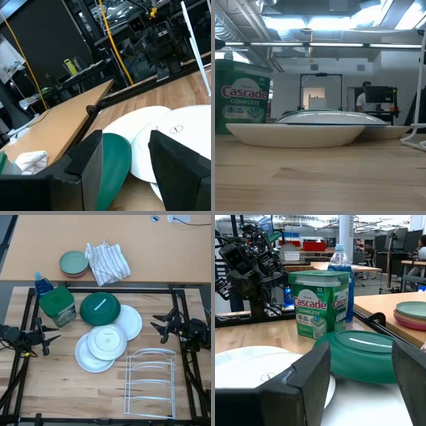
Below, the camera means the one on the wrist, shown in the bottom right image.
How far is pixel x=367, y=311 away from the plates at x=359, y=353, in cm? about 52.5 cm
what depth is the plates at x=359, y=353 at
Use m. about 0.359 m
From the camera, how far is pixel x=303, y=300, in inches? about 22.7 in
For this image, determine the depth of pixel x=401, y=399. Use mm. about 318 mm
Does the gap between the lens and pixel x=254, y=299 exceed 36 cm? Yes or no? yes
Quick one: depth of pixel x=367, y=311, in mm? about 854 mm
